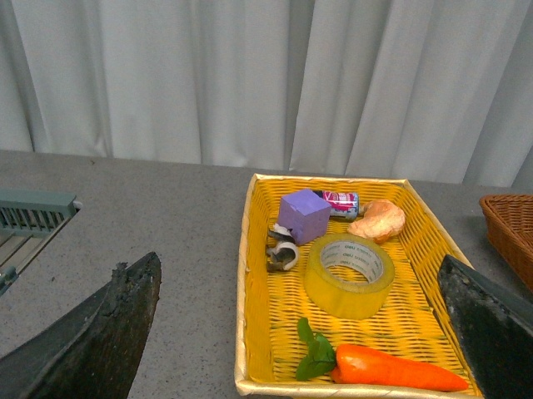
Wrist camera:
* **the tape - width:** 103 mm
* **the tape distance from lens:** 396 mm
